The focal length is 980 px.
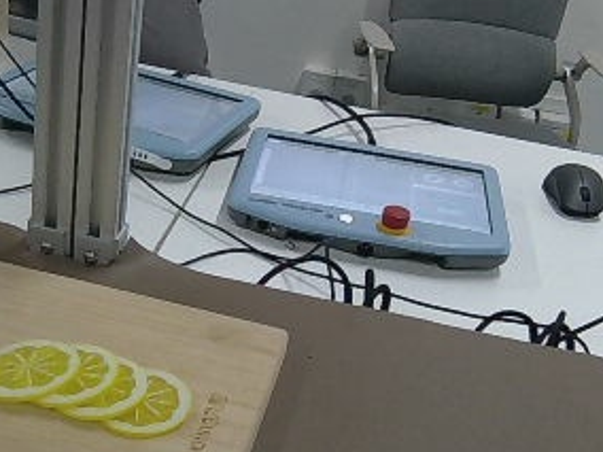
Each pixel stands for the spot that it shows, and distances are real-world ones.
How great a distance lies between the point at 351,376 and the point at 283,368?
0.149ft

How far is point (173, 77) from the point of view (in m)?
1.286

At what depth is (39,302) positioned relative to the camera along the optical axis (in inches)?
25.15

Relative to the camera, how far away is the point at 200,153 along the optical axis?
1103mm

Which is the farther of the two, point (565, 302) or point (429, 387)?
point (565, 302)

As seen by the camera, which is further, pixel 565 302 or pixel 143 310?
pixel 565 302

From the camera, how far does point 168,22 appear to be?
1.495 m

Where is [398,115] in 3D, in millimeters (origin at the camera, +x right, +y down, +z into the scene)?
(134, -154, 1371)

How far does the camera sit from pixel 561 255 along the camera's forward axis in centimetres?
108.1

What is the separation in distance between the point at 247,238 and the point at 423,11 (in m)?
1.433

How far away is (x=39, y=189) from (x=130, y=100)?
0.311ft

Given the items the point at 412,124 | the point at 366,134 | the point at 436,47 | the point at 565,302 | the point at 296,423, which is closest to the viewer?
the point at 296,423

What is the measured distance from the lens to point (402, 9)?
2.290 metres

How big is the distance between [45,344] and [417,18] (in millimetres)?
1852

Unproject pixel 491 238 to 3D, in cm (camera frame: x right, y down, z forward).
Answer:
(19.8, 1.3, 102.5)

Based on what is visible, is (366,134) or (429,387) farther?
(366,134)

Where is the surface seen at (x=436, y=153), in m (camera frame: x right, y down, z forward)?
(0.174, -0.093, 1.271)

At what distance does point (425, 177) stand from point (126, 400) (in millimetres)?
651

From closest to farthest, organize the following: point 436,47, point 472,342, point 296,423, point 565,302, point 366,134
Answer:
point 296,423
point 472,342
point 565,302
point 366,134
point 436,47

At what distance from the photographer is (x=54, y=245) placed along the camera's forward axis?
2.312 ft

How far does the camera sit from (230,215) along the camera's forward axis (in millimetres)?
1038

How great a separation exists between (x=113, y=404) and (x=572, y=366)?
335 millimetres

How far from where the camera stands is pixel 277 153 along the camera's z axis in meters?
1.135
